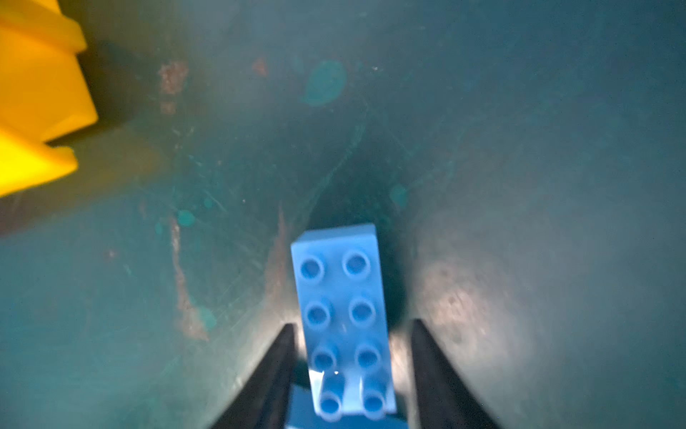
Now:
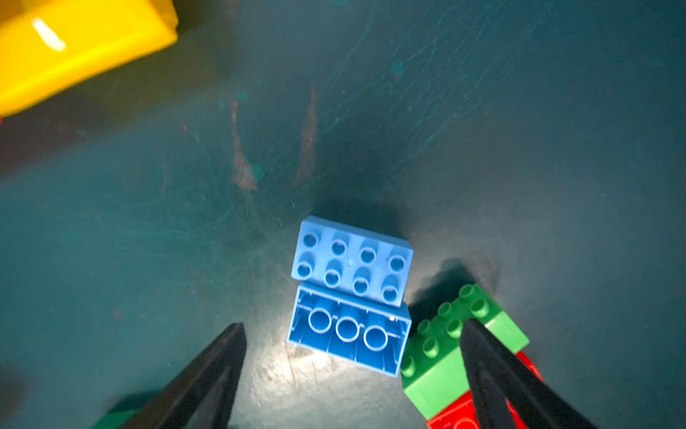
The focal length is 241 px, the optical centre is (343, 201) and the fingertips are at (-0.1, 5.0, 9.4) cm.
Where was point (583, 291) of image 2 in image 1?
out of view
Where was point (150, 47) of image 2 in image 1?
[36, 181]
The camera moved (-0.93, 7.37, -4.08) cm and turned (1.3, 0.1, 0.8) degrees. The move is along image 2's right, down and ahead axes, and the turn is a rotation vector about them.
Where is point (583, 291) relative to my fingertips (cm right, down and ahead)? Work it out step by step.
Match in image 1: out of view, so can't triangulate
Depth ≈ 14.2 cm
Right of the camera ≈ 14.2 cm
Down from the camera ≈ 5.0 cm
Offset = (right, down, depth) - fingertips = (14.2, 5.0, 14.2) - (-0.1, 5.0, 9.4) = (14.3, 0.0, 4.8) cm
Would closing now pinch that exact spot? no
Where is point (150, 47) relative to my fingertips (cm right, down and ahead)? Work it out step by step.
Match in image 1: (36, 181)
Lens distortion: small
Corrected for the turn = (36, 181) rotated by (-1.3, -0.1, -0.8) degrees = (35, 191)
Shift in y = 191 - 47 = 144 px
Pixels from centre = 191 - 201 = -10 px
Depth = (focal length · move down - pixels from centre · move ahead) / shift = (241 · 7.37 - (-10) · (-4.08)) / 144 = (1776.17 - 40.8) / 144 = 1735.37 / 144 = 12.1 cm
Right of the camera ≈ -9.7 cm
Down from the camera ≈ -7.2 cm
Offset = (right, down, depth) - fingertips = (-9.7, -7.2, 12.1) - (-0.1, 5.0, 9.4) = (-9.6, -12.2, 2.7) cm
Would closing now pinch that exact spot? no
